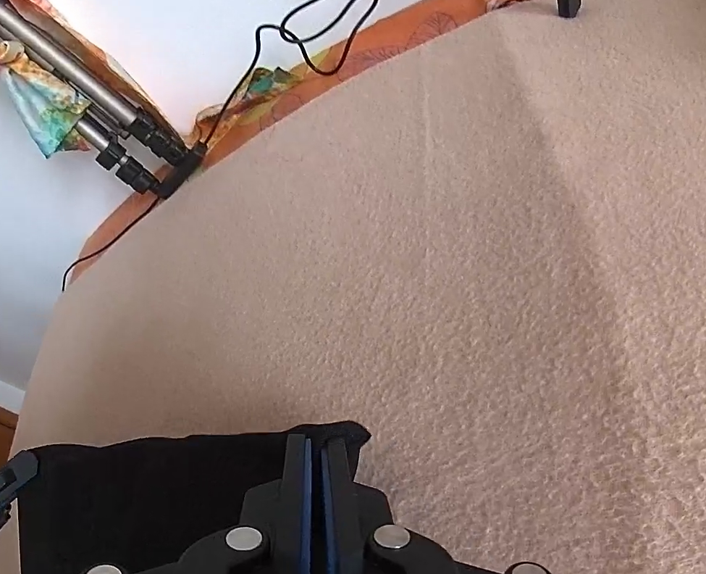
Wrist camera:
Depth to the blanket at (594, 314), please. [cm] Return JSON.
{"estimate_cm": 12.2}
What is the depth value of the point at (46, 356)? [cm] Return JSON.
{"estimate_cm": 44.4}
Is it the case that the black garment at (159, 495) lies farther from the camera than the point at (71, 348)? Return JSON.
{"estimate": false}
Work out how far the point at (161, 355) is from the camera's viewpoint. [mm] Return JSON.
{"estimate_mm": 251}
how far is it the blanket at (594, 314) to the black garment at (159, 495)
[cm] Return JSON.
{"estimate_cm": 19.2}
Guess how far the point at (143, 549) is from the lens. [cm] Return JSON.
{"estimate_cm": 16.4}
